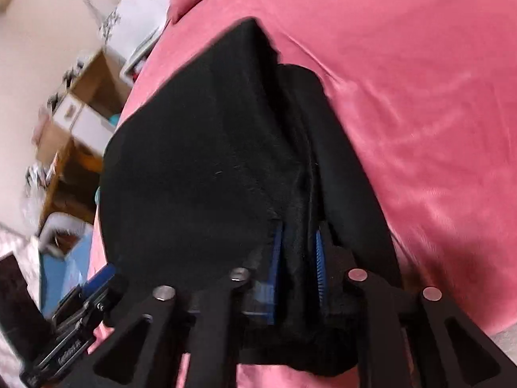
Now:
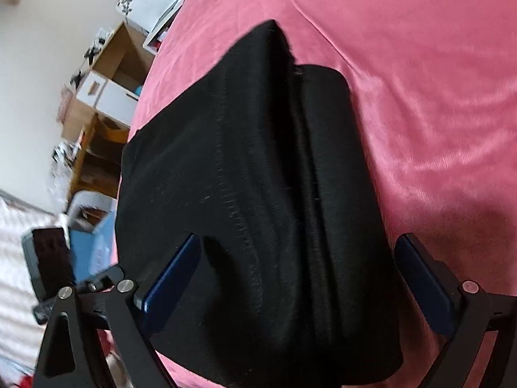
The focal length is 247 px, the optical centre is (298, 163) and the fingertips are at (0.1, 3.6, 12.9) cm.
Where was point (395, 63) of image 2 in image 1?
[366, 69]
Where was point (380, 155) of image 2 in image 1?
[359, 138]
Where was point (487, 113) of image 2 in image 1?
[443, 98]
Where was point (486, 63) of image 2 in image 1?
[441, 63]
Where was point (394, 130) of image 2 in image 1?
[369, 119]
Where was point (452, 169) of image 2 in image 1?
[420, 140]
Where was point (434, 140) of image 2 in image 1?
[403, 121]
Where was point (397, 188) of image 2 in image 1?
[376, 161]
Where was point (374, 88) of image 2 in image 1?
[350, 90]
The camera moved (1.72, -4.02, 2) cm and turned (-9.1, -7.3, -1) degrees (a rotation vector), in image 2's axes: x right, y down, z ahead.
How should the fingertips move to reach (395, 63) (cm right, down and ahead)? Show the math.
In image 1: (366, 69)
Lens distortion: large, but it has little effect on this depth
Without the rotation = (366, 69) rotated by (9.1, 7.3, 1) degrees = (411, 16)
Shift in y = 16 - 63 = -47 px
Pixels from centre = 16 - 163 = -147 px
Depth = (focal length * move down - pixels from centre * move ahead) / shift = (247 * (-4.02) - (-147) * 2) / (-47) = (-992.94 - (-294)) / (-47) = -698.94 / (-47) = 14.9 cm
Right of the camera ~ 6.7 cm
Down from the camera ~ -6.8 cm
Offset = (right, down, depth) - fingertips = (6.7, -6.8, 14.9) - (0.1, 3.6, 12.9) = (6.6, -10.4, 2.0) cm
Is that point where the fingertips would close? no
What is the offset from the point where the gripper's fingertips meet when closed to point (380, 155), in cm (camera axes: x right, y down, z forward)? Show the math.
In image 1: (359, 138)
Lens distortion: small
Without the rotation = (359, 138) rotated by (9.1, 7.3, 1) degrees = (397, 97)
Shift in y = 97 - 155 = -58 px
Pixels from centre = 97 - 163 = -66 px
Depth = (focal length * move down - pixels from centre * move ahead) / shift = (247 * (-4.02) - (-66) * 2) / (-58) = (-992.94 - (-132)) / (-58) = -860.94 / (-58) = 14.8 cm
Right of the camera ~ 5.2 cm
Down from the camera ~ -0.5 cm
Offset = (right, down, depth) - fingertips = (5.2, -0.5, 14.8) - (0.1, 3.6, 12.9) = (5.1, -4.1, 1.9) cm
Is that point where the fingertips would close? no
